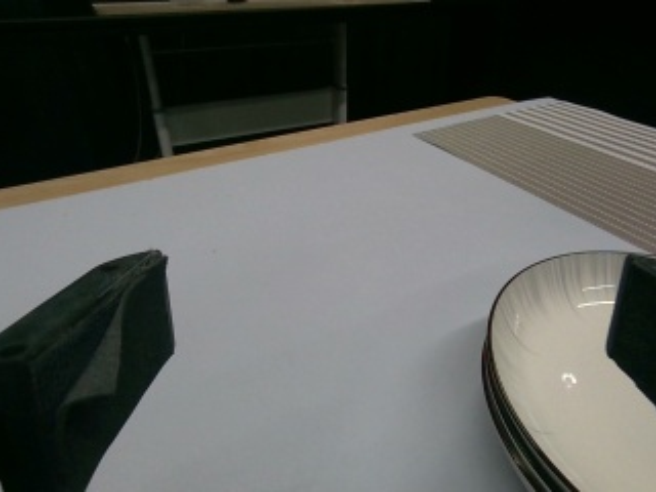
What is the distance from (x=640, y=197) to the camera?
1.312 ft

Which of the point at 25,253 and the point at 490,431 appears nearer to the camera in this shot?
the point at 490,431

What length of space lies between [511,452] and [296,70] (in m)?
1.790

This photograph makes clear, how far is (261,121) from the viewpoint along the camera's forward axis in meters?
1.805

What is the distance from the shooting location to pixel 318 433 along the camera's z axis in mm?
210

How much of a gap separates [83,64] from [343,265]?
154.7 centimetres

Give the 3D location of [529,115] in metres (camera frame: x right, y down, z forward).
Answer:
(0.277, -0.179, 0.598)

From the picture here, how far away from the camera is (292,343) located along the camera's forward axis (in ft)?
0.848

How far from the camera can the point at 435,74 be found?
1.586 metres

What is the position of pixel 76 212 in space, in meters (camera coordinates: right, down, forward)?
(-0.218, -0.029, 0.394)

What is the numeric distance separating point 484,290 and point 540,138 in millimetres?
316

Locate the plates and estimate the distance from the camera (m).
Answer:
[566, 347], 0.233 m

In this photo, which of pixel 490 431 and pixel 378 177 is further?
pixel 378 177

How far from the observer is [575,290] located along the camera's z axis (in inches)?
9.78

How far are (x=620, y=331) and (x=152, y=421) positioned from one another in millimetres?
205

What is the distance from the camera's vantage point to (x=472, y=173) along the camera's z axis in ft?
1.480

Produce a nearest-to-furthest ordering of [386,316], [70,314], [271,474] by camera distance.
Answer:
[70,314], [271,474], [386,316]

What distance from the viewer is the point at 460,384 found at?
0.762 feet
